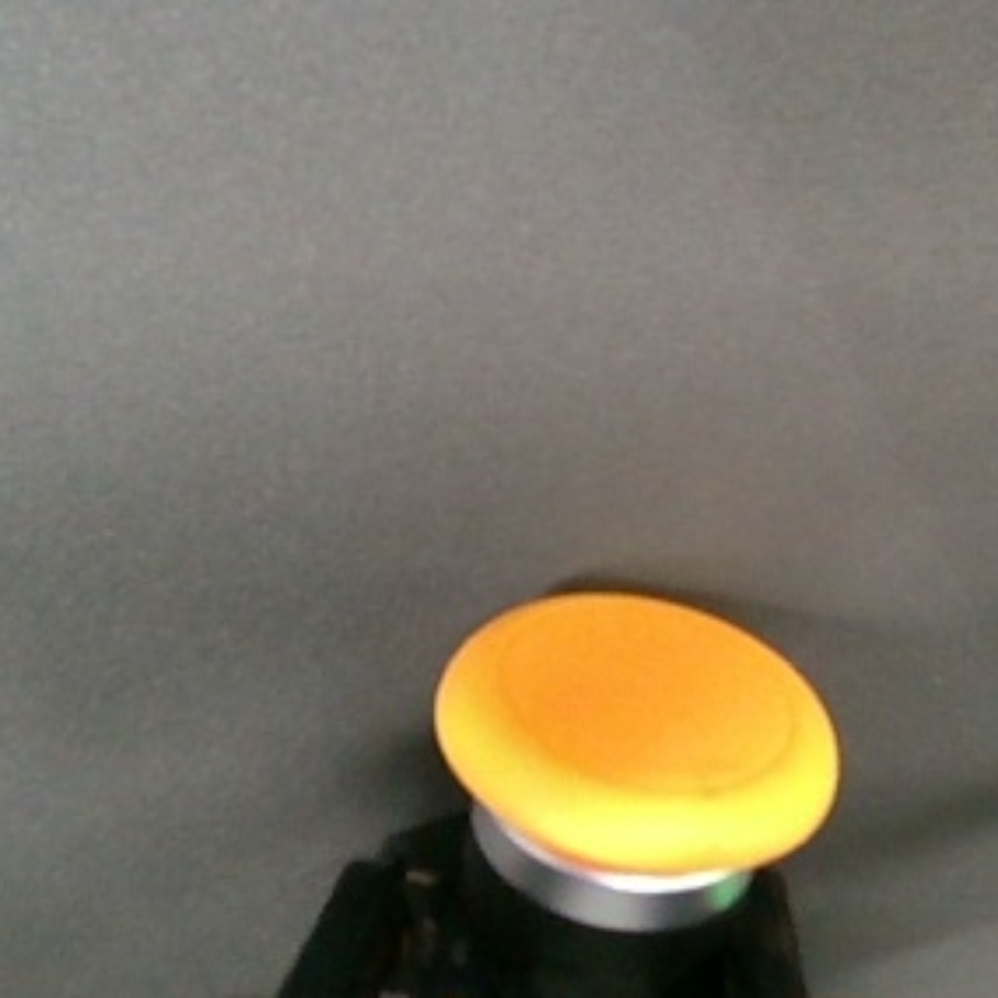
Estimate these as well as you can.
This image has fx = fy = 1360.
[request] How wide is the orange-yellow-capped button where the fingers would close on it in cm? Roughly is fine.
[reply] 4
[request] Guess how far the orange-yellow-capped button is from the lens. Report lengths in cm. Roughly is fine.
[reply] 13
